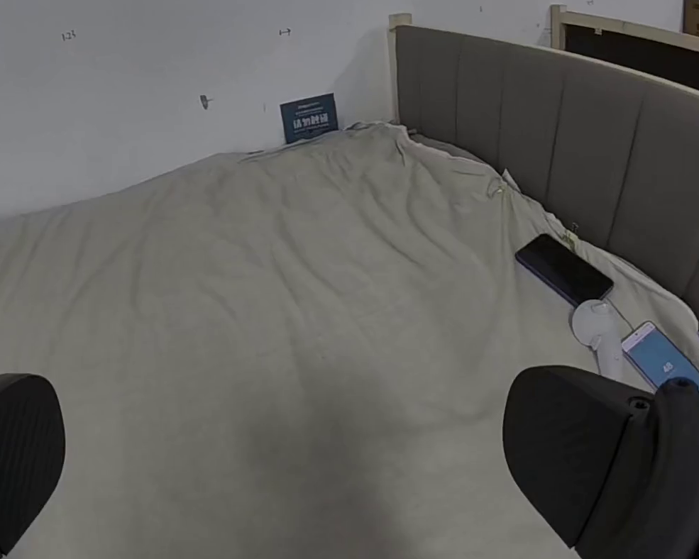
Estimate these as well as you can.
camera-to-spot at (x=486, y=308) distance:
59.2 centimeters.
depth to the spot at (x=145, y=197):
94.8 centimeters.
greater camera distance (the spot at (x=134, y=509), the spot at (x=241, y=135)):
The spot at (x=241, y=135).
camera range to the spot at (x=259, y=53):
99.9 centimeters.
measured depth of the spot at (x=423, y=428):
47.1 centimeters.
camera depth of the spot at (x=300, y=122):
117.6 centimeters.
